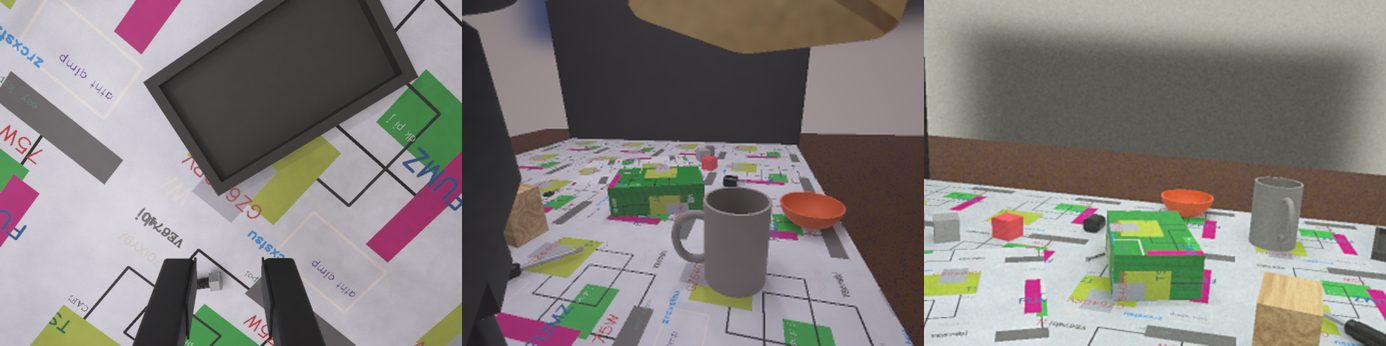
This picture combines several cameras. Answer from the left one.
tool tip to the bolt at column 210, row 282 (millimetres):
107
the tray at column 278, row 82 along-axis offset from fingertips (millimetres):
99
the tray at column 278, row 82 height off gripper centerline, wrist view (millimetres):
up 73
